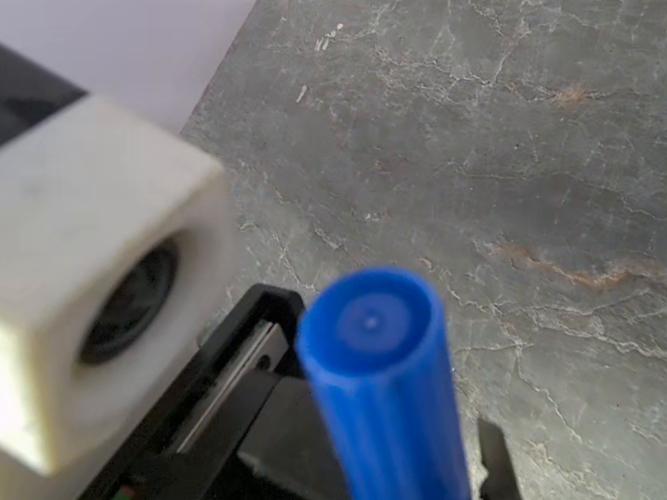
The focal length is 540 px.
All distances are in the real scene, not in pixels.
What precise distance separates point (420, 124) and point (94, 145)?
35.1 cm

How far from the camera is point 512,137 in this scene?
1.105ft

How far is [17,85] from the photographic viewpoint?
0.244ft

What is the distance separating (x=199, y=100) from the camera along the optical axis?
0.689 meters

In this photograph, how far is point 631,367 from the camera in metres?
0.257

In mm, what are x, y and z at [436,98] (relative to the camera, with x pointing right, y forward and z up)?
(80, 392, 109)

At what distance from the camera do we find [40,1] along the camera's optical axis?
0.574 metres

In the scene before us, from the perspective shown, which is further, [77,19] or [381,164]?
[77,19]

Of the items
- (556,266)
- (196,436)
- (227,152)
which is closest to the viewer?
(196,436)

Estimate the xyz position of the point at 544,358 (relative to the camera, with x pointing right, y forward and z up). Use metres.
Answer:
(0.121, 0.292, -0.057)

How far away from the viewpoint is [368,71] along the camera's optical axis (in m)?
0.452

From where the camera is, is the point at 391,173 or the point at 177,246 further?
the point at 391,173

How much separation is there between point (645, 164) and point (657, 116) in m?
0.027

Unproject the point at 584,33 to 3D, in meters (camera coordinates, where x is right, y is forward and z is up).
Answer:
(0.163, 0.314, 0.131)

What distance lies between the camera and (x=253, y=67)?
581mm

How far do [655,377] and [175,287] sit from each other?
0.836ft

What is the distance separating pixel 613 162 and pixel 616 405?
126mm

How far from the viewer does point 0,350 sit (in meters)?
0.058

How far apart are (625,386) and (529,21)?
0.770ft

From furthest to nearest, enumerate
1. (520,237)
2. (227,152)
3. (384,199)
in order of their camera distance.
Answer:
(227,152)
(384,199)
(520,237)

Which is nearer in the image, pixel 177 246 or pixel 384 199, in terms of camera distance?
pixel 177 246

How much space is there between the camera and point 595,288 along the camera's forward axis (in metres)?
0.278

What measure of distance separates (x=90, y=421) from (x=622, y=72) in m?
0.320
